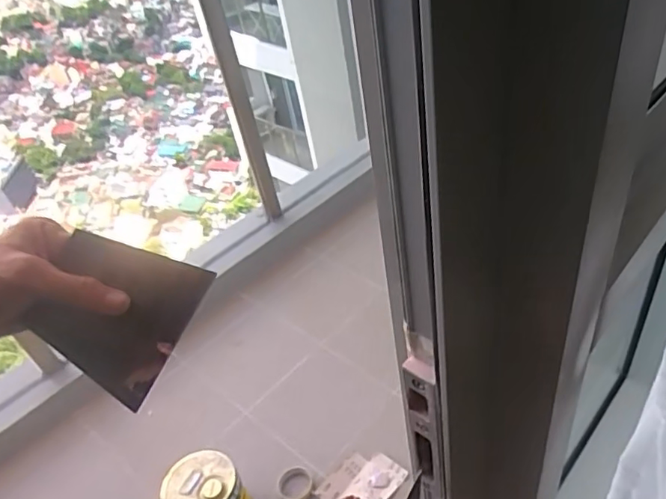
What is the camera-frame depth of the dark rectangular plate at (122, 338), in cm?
38.1
